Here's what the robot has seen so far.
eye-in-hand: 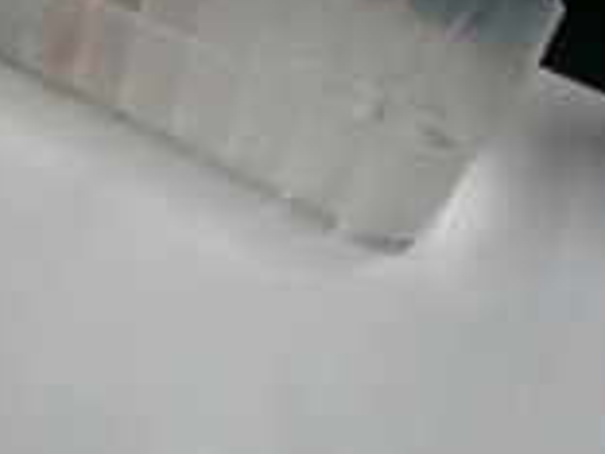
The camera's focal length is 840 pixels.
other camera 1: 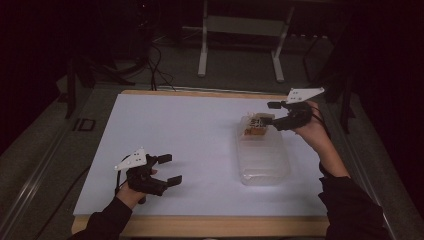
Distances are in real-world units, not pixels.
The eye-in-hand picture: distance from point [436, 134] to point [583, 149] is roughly 111mm
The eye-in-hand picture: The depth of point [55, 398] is 228mm.
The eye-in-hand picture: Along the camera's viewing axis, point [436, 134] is 420mm out.
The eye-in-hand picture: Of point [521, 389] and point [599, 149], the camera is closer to point [521, 389].
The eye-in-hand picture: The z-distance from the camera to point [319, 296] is 301mm.
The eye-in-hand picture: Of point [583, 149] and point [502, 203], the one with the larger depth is point [583, 149].
